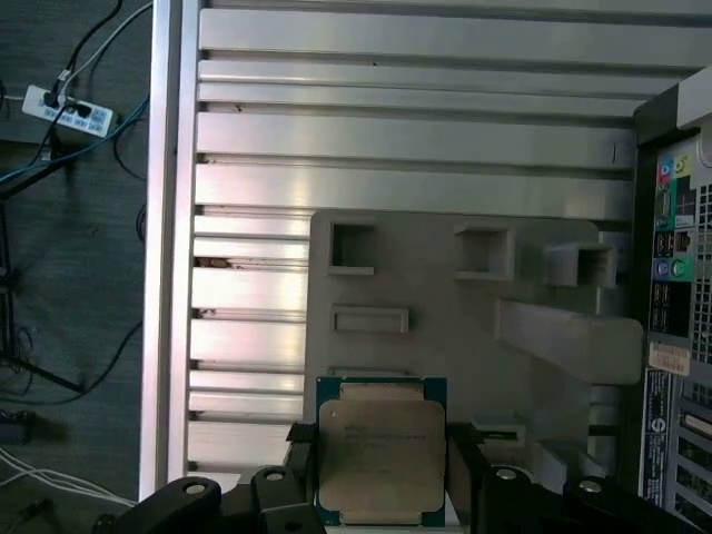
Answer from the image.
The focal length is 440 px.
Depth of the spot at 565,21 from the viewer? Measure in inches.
Somewhere near 13.1 inches.

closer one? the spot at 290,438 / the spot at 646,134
The spot at 290,438 is in front.

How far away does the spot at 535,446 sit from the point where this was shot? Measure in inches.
About 13.0 inches from the camera.

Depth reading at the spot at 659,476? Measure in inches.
Somewhere near 12.6 inches.

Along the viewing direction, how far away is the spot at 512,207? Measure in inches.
13.2 inches from the camera.

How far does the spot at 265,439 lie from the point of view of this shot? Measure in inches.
Looks like 13.3 inches.

